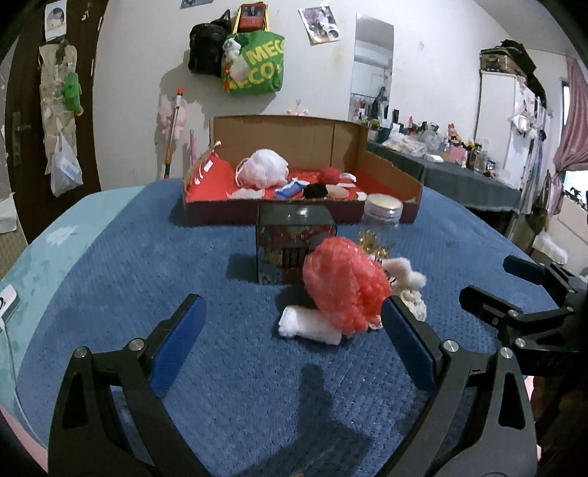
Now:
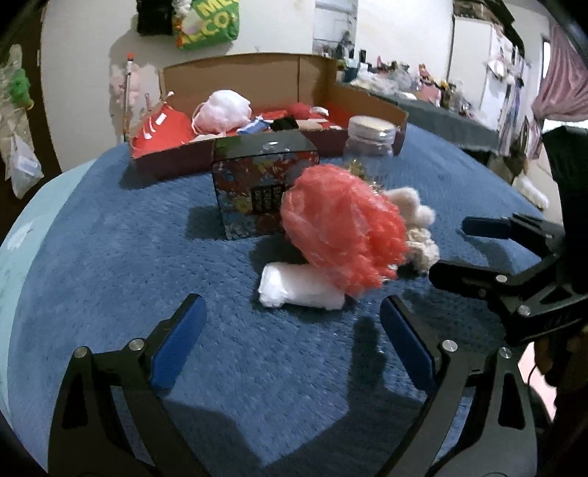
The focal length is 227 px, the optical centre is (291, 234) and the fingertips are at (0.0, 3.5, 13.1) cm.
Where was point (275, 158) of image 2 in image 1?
[303, 229]
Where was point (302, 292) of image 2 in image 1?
[310, 329]
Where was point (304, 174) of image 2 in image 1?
[323, 244]
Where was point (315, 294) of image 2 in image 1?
[319, 331]
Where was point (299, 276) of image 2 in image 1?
[310, 317]
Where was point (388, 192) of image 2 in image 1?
[385, 261]
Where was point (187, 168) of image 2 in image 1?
[230, 218]
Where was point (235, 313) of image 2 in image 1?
[258, 337]
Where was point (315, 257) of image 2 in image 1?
[322, 304]
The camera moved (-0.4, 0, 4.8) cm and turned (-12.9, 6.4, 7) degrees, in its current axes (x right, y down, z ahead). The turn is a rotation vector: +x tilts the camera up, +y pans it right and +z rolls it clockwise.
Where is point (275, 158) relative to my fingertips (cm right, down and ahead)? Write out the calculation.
Match in image 1: (303, 229)
Lens distortion: too large to triangulate
Depth by eye ≈ 13.0 cm
Right of the camera ≈ -1.0 cm
Down from the camera ≈ -4.5 cm
Offset = (right, down, depth) - fingertips = (-1.0, -4.5, 13.0) - (0.0, 3.5, 13.1) = (-1.0, -8.0, -0.1) cm
Is that point where the fingertips would close? no
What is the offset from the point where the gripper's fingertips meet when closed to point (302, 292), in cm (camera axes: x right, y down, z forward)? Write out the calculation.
Match in image 1: (310, 329)
Lens distortion: too large to triangulate
Depth by eye ≈ 12.0 cm
Right of the camera = (x - centre x) · depth / focal length = (302 - 291) · 12.0 / 227 = 0.6 cm
Down from the camera = (y - centre y) · depth / focal length = (292 - 234) · 12.0 / 227 = 3.1 cm
Offset = (right, down, depth) - fingertips = (0.6, 3.1, 12.0) - (0.0, 3.5, 13.1) = (0.6, -0.4, -1.1) cm
Is that point where the fingertips would close? yes
